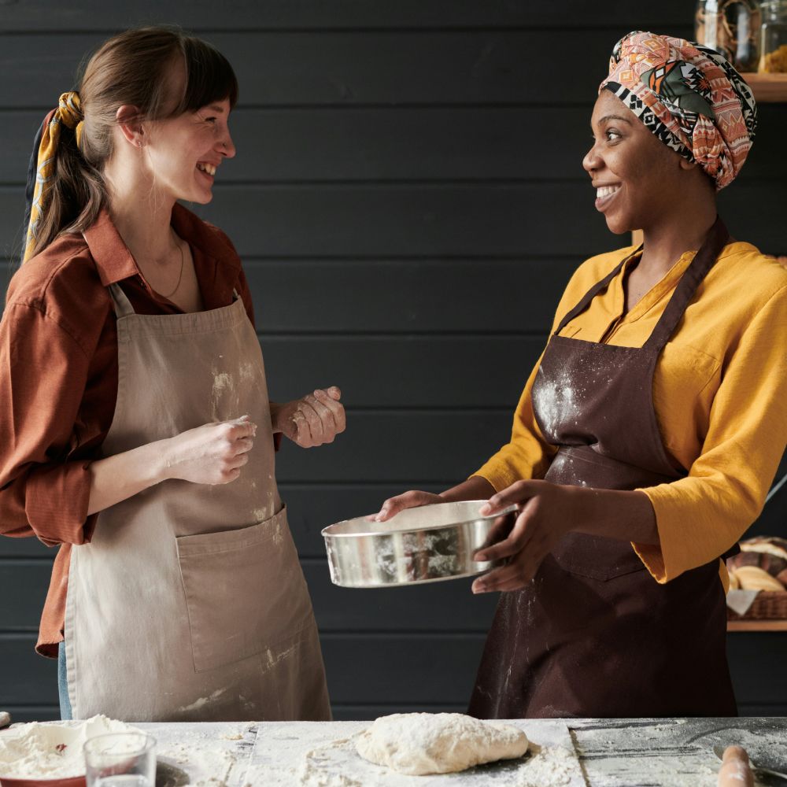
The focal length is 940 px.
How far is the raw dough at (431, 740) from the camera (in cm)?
128.4
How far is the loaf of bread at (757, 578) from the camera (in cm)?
254.9
